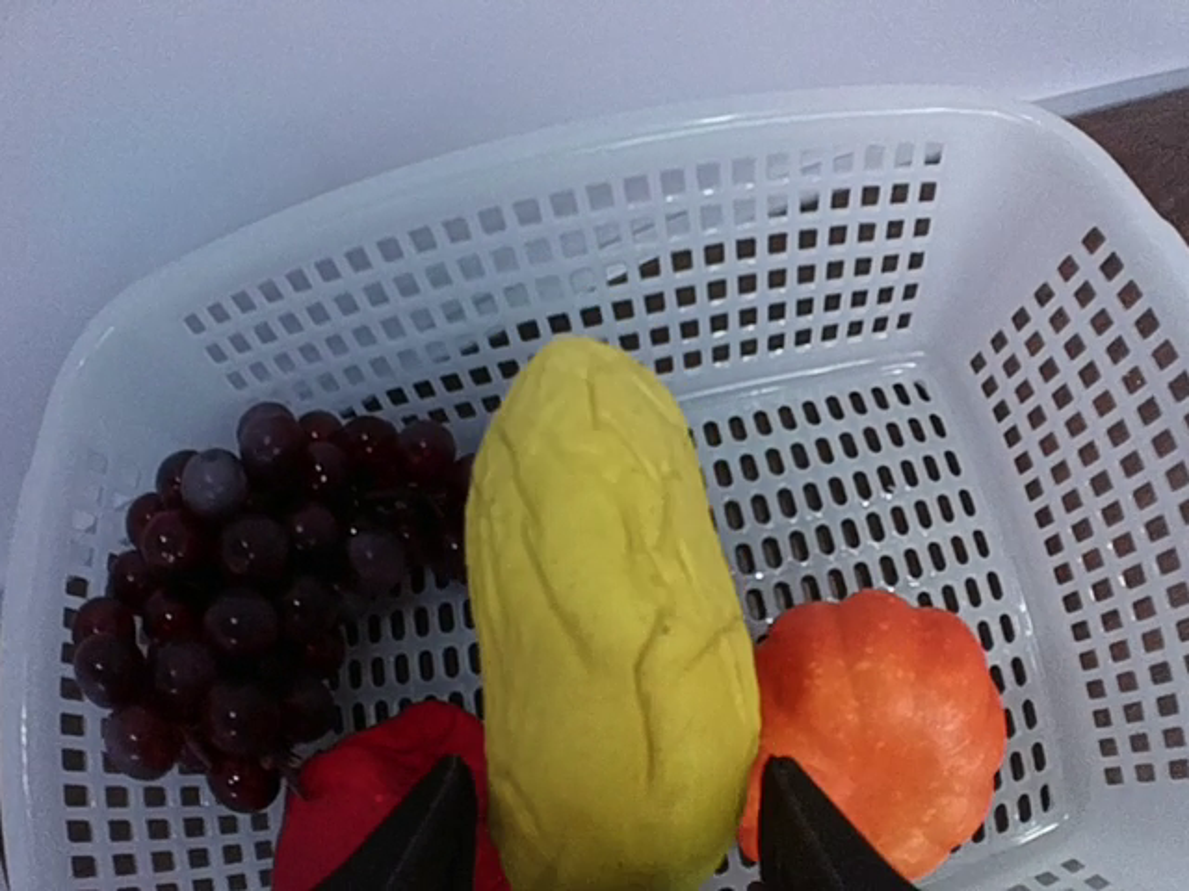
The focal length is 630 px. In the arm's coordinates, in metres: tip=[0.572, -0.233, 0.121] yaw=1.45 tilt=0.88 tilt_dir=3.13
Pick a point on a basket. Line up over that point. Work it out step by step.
Basket: at (1041, 427)
Spot straight below the gripper: (616, 788)
Error right in the image ≈ 0.135 m
Error up in the image ≈ 0.095 m
Image right, in the arm's axes = (cos(yaw), sin(yaw)) = (cos(1.45), sin(1.45)) = (0.121, 0.993)
Image up, in the arm's axes = (-sin(yaw), cos(yaw)) = (-0.993, 0.121)
Move = error right × image right + error up × image up = 0.135 × (0.121, 0.993) + 0.095 × (-0.993, 0.121) = (-0.078, 0.146) m
New position = tip + move = (0.572, -0.233) + (-0.078, 0.146) = (0.494, -0.087) m
Distance to move = √((-0.078)² + 0.146²) = 0.166 m
Lined up before the move (within 0.02 m)? 0.166 ≥ 0.02, so no
